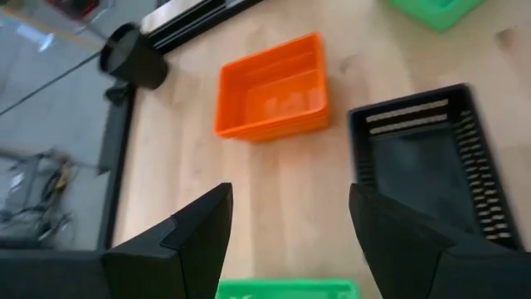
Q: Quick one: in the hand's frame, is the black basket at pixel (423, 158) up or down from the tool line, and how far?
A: down by 5.1 centimeters
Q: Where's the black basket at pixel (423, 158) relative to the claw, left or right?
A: right
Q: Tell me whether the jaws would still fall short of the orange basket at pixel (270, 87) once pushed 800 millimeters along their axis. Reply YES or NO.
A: NO
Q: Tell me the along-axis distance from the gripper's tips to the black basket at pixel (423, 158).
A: approximately 17.6 centimeters
